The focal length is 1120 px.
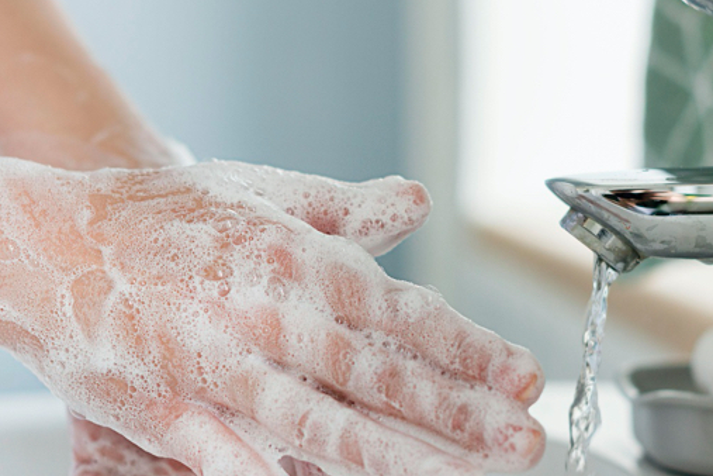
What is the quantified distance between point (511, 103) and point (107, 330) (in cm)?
135

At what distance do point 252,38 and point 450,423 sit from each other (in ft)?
5.54

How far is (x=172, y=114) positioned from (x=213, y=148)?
0.09 m

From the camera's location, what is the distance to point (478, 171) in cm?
175

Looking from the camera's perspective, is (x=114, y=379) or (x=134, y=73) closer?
(x=114, y=379)

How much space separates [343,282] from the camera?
0.34m

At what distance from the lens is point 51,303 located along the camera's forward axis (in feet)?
1.16

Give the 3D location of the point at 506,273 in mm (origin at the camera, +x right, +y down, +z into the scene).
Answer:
(206, 49, 1531)

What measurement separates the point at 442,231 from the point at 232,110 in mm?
430

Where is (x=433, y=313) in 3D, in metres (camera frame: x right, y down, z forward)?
(0.02, 0.02, 0.34)

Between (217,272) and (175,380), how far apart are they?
0.12ft

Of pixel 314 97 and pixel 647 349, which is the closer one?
pixel 647 349

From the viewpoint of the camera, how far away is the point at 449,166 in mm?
1860

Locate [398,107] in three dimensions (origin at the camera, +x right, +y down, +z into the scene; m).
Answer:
(0.08, -0.24, 2.05)

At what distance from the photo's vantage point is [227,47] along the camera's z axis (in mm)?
1940

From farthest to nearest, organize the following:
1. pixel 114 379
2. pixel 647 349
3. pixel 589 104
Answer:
pixel 589 104
pixel 647 349
pixel 114 379

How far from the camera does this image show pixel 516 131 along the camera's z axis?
163 centimetres

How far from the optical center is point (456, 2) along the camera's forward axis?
1812mm

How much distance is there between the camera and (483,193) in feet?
5.67

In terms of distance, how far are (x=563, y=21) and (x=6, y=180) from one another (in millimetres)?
1164

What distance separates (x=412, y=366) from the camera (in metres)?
0.33

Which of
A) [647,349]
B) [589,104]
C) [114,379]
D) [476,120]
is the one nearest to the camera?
[114,379]

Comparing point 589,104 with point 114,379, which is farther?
point 589,104
